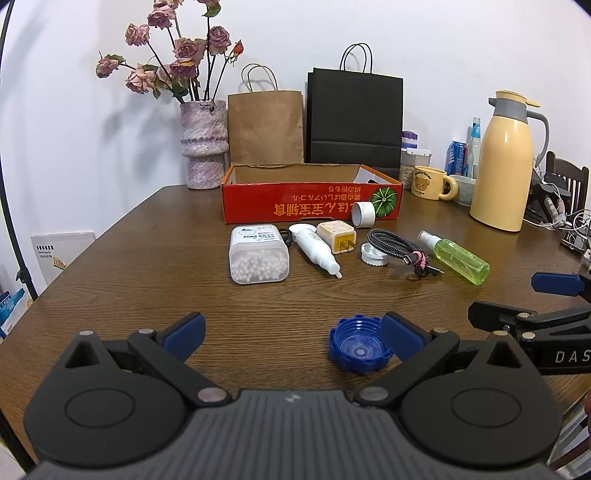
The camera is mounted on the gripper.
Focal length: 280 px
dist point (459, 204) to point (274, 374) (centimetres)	68.1
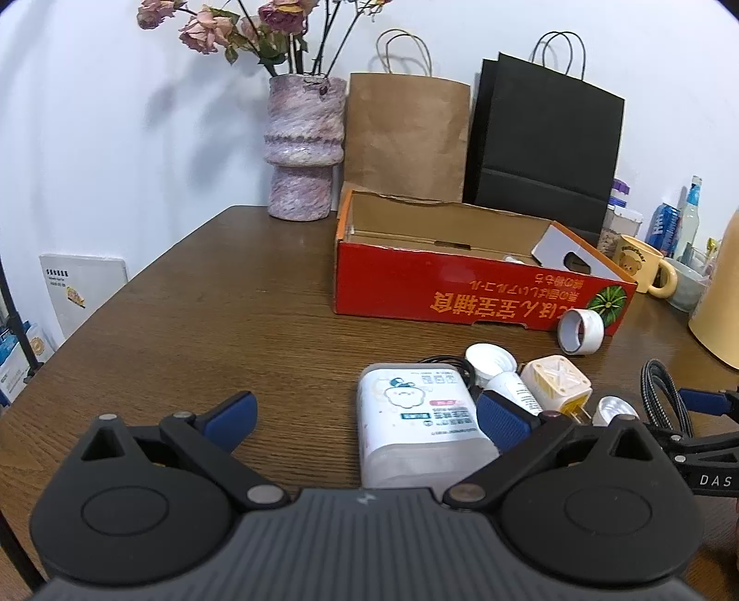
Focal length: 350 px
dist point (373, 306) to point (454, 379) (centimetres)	13.4
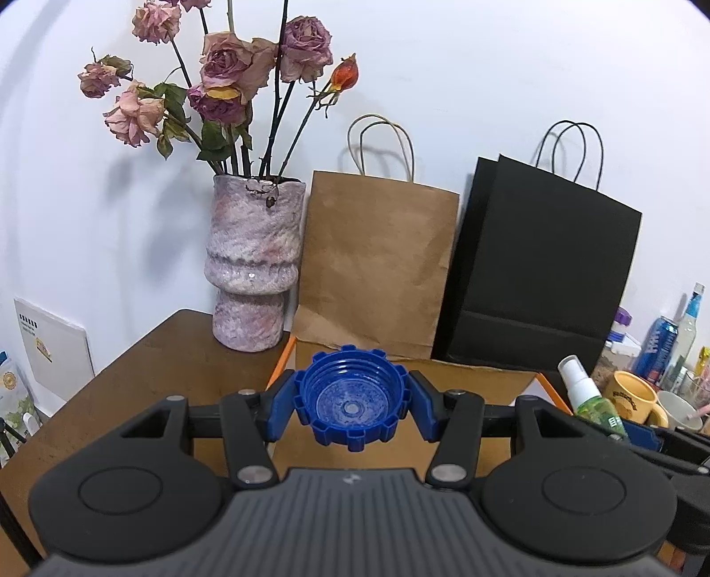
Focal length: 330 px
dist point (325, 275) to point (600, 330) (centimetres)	42.1
